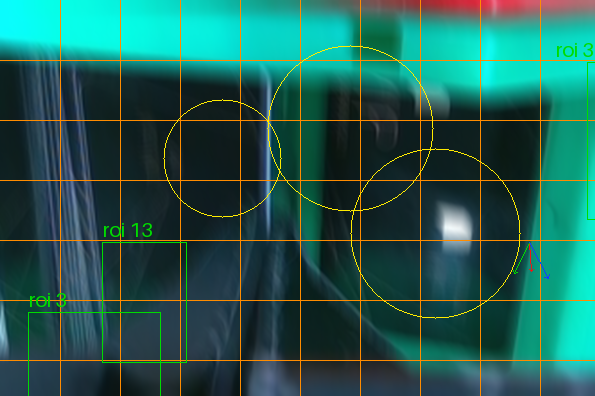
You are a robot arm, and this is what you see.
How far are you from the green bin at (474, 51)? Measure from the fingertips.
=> 7.4 cm
